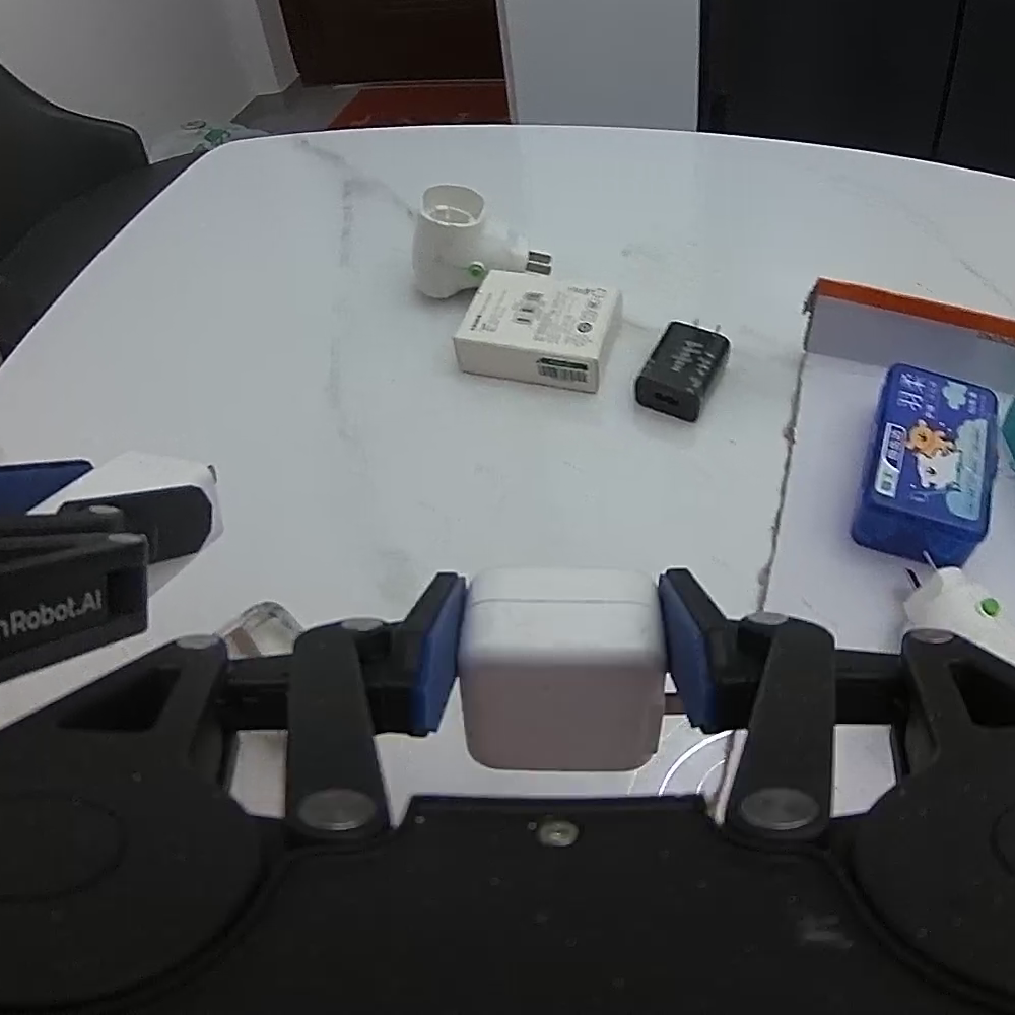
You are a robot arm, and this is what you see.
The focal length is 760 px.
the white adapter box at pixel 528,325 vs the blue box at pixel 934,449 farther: the white adapter box
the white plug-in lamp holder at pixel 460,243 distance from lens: 41 centimeters
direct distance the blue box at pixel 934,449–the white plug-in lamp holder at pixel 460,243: 26 centimeters
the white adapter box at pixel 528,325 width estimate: 8 centimeters
